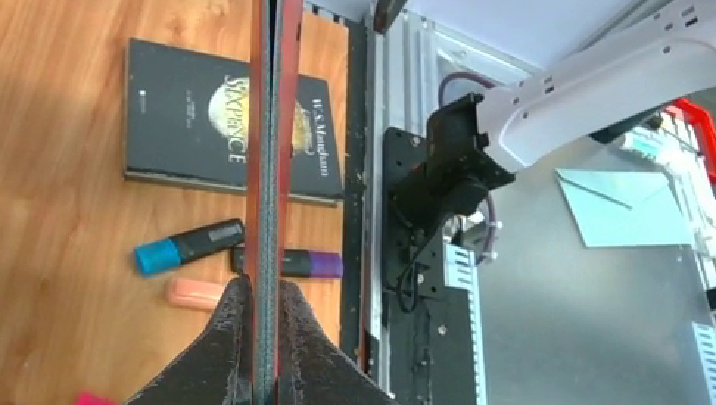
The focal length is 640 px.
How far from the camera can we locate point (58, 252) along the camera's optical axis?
0.48 m

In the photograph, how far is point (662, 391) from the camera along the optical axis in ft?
2.52

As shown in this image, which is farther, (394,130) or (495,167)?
(394,130)

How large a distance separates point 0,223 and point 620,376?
66.0 cm

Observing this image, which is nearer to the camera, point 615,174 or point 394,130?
point 394,130

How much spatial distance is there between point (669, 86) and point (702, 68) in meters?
0.02

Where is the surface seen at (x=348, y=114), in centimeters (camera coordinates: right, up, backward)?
(-1.3, 10.2, -74.5)

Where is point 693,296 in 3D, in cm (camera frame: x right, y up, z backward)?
(43.2, -12.4, -88.8)

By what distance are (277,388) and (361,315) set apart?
0.54 meters

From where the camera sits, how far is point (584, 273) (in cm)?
79.7

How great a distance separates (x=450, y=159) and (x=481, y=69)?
0.34 metres

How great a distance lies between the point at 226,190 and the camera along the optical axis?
0.59 meters

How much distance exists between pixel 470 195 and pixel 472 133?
6.1 cm

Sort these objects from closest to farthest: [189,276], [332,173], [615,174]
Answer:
[189,276] < [332,173] < [615,174]

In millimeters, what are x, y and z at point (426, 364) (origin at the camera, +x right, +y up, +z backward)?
(63, -155, -618)

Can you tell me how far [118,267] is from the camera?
19.88 inches

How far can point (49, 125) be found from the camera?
1.741ft

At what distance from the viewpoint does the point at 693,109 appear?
45.16 inches

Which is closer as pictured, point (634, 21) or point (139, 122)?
point (139, 122)

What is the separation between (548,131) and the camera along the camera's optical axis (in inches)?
21.58

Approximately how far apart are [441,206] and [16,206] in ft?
1.27

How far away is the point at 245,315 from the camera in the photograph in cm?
11.3

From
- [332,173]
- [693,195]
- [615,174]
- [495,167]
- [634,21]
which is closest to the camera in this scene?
[495,167]
